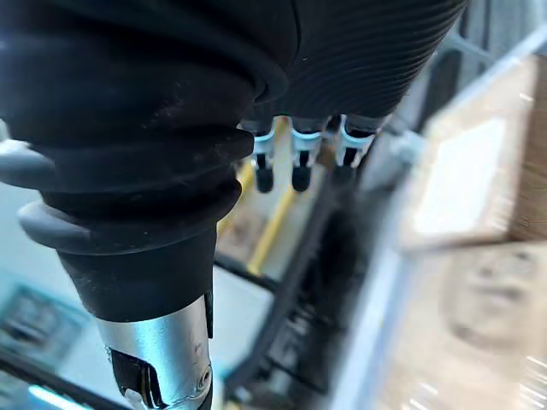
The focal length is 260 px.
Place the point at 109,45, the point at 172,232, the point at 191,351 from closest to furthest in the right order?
the point at 109,45 < the point at 172,232 < the point at 191,351

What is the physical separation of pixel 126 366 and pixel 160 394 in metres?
0.017

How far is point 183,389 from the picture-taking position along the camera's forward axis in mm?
96

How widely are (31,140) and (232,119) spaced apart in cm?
3.9

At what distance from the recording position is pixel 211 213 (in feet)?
0.217

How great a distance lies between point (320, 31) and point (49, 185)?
6.4 cm

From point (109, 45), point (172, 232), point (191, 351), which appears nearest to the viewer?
point (109, 45)

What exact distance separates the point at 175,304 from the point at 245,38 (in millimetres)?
71

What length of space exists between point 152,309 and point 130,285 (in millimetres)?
11

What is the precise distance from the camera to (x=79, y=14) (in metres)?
0.036

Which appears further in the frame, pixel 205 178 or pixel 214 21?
pixel 205 178

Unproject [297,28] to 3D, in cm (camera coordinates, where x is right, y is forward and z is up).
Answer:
(0.6, 5.5, 4.0)

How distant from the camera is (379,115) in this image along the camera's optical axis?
10.0 centimetres

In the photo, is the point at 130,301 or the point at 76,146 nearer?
the point at 76,146

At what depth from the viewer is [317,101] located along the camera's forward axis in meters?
0.090

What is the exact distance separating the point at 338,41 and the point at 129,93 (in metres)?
0.049

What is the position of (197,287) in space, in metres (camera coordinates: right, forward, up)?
(-0.022, 0.081, -0.022)

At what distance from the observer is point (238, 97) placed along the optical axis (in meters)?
0.059

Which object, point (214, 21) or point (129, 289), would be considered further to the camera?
point (129, 289)

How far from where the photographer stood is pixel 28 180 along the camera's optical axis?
4.7 centimetres

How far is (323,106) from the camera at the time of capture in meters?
0.093

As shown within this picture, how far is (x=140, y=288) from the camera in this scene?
0.233 ft

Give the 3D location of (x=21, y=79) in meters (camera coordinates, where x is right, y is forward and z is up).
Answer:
(-0.038, 0.039, 0.021)
